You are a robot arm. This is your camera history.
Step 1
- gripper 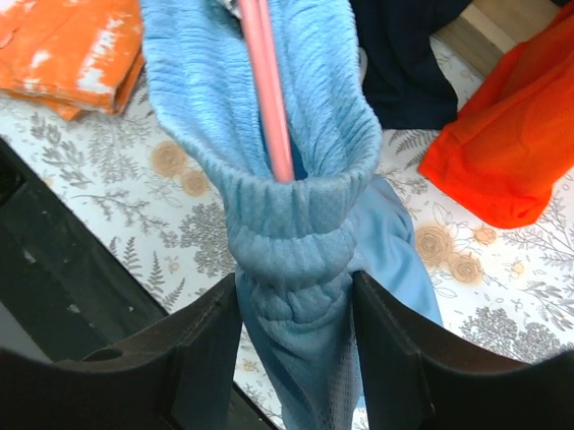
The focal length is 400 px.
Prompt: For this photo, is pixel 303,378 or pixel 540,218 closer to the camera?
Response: pixel 303,378

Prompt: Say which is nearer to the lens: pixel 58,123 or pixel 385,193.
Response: pixel 385,193

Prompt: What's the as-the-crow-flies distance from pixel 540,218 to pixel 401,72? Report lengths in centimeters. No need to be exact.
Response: 20cm

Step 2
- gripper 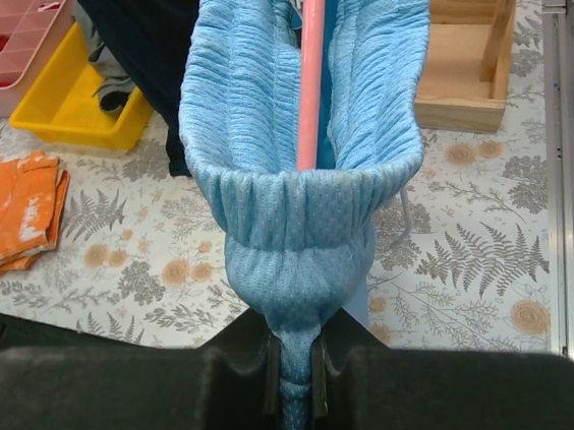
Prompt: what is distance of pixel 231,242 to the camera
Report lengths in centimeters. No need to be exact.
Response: 9cm

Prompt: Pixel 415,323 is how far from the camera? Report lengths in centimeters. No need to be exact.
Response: 47cm

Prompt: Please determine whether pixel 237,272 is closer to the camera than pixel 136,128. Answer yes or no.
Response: yes

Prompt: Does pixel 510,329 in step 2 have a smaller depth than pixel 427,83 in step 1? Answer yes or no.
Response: no

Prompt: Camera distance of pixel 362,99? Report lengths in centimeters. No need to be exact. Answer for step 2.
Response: 11cm

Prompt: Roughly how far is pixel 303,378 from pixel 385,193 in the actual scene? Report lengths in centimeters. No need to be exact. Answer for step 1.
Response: 29cm

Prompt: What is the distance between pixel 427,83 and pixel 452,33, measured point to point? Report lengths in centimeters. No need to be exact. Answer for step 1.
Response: 8cm

